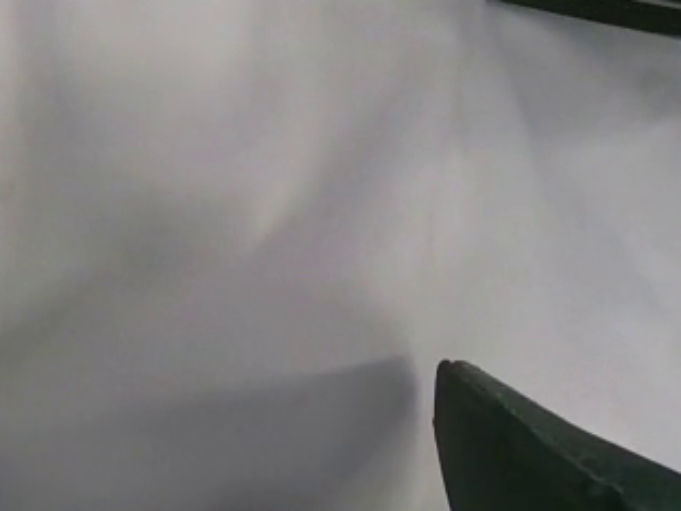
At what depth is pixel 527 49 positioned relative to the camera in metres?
0.220

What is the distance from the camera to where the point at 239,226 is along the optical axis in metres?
0.167

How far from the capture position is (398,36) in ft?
0.628

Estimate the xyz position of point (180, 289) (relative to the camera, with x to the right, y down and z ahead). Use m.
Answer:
(-0.031, 0.006, 0.161)

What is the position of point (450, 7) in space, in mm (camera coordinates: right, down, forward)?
(25, -58, 203)

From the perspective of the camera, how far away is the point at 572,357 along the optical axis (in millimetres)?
224

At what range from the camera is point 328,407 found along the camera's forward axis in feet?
0.587

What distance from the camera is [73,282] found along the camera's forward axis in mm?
150

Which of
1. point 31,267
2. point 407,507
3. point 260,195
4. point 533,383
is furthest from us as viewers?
point 533,383

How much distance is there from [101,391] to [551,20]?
149 mm

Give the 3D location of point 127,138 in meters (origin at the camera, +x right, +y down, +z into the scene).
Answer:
(-0.039, -0.022, 0.153)

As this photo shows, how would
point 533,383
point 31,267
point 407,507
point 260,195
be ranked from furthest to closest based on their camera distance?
point 533,383
point 407,507
point 260,195
point 31,267

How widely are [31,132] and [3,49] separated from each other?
15mm

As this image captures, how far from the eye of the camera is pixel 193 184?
0.161 metres

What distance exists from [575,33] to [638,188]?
0.044 metres

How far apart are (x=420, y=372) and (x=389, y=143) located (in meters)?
0.051

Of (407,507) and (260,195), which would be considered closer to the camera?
(260,195)

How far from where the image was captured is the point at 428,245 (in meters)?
0.196

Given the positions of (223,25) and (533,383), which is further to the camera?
(533,383)

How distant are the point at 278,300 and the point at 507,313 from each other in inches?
2.56

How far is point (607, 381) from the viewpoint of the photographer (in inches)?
8.93

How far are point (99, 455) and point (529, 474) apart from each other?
0.083 meters

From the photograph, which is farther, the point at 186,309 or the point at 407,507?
the point at 407,507
